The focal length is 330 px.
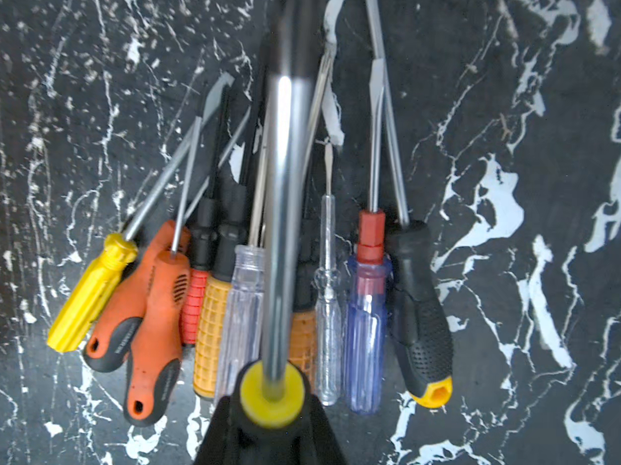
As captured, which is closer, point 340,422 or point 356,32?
point 356,32

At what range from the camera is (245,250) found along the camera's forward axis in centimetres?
14.4

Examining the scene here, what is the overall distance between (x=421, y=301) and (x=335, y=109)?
0.093m

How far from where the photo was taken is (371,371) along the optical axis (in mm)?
173

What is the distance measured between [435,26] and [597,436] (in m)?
0.229

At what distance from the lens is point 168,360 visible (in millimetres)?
153

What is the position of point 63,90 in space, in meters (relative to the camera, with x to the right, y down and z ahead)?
(-0.122, -0.065, 0.150)

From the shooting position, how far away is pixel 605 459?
0.713 feet

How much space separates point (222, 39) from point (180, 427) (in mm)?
209

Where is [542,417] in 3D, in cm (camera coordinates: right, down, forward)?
(13.0, 9.7, 20.8)

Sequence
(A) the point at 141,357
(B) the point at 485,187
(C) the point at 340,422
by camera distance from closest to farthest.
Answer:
1. (A) the point at 141,357
2. (B) the point at 485,187
3. (C) the point at 340,422

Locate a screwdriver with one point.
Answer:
[281, 188]

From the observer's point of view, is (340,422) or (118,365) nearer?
(118,365)

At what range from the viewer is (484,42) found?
0.155 m

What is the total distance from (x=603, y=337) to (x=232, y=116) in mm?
221

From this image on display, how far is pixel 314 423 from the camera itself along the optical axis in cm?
7.4

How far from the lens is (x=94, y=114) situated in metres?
0.154

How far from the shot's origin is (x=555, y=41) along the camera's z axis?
6.15 inches
